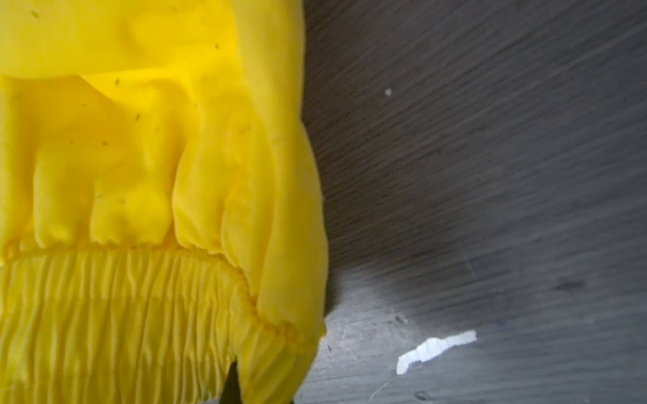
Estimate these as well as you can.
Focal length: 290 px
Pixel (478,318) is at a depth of 11.1 cm.
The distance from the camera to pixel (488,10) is 9.6 cm.
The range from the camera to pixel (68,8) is 9.5 cm.
